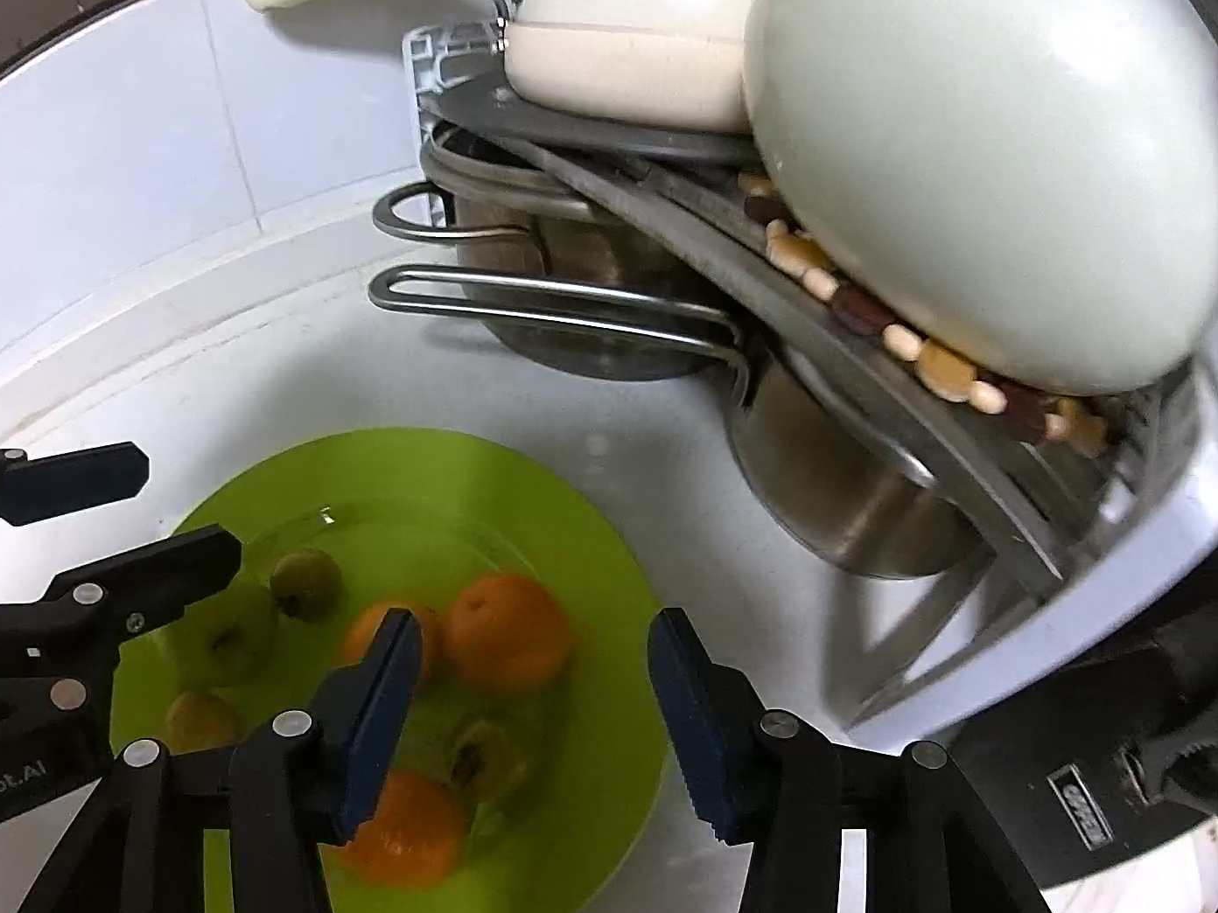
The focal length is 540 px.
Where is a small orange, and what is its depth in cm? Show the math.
Location: (509, 640)
Edges: (453, 667), (558, 604)
Apparent span = sqrt((558 - 453)^2 + (667 - 604)^2) = 122 px
True span ≈ 3.9 cm
Depth = focal length * true span / apparent span = 540 * 3.9 / 122 = 17.3 cm
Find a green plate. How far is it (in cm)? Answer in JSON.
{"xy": [417, 514], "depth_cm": 22.4}
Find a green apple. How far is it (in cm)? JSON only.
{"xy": [222, 640], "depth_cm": 15.6}
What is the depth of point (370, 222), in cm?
34.4
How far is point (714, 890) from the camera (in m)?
0.136
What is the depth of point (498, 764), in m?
0.143
